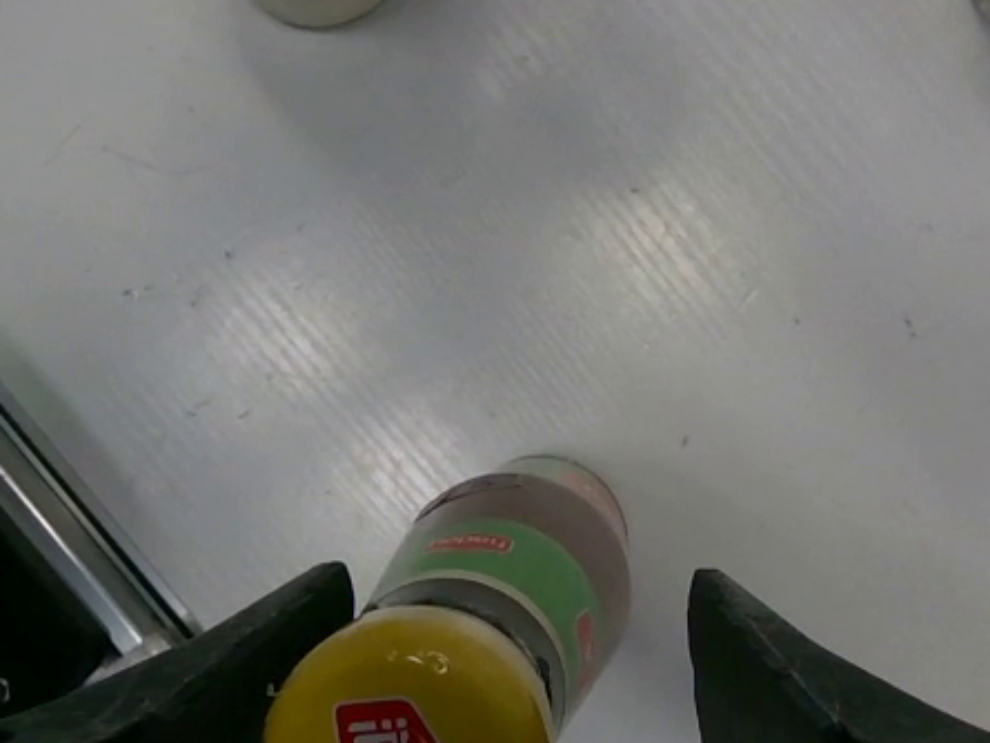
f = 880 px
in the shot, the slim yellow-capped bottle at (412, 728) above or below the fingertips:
below
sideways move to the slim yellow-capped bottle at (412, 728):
left by 0.9 cm
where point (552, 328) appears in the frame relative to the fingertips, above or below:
above
